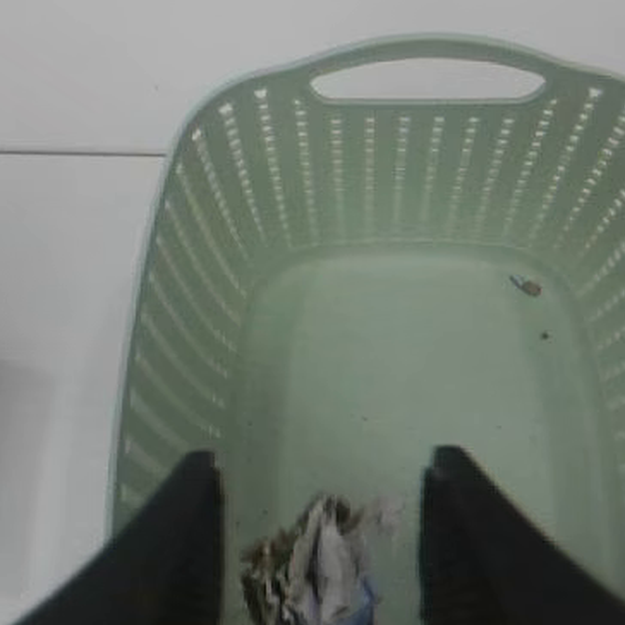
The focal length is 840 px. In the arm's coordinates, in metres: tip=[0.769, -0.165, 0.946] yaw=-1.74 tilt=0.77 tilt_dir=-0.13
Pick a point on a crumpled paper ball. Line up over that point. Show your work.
Crumpled paper ball: at (315, 605)
Going straight down, the gripper lands at: (330, 541)
Error right in the image ≈ -0.005 m
Error up in the image ≈ -0.019 m
Image right, in the arm's axes = (cos(yaw), sin(yaw)) = (cos(-1.74), sin(-1.74)) = (-0.168, -0.986)
Image up, in the arm's axes = (-sin(yaw), cos(yaw)) = (0.986, -0.168)
Move = error right × image right + error up × image up = -0.005 × (-0.168, -0.986) + (-0.019) × (0.986, -0.168) = (-0.018, 0.008) m
New position = tip + move = (0.769, -0.165) + (-0.018, 0.008) = (0.751, -0.157) m
Distance to move = √((-0.018)² + 0.008²) = 0.01970 m
Lined up before moving (within 0.02 m)? 0.01970 < 0.02, so yes
